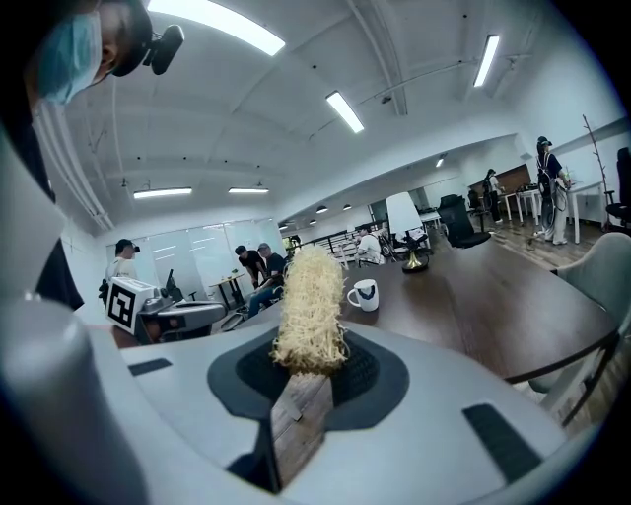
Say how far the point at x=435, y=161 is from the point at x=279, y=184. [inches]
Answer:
222.9 inches.
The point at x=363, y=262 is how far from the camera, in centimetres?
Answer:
267.1 centimetres.
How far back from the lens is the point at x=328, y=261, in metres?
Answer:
0.109 metres.
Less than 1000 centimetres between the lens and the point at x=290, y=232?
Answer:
Yes.
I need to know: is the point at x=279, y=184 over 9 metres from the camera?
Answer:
No.
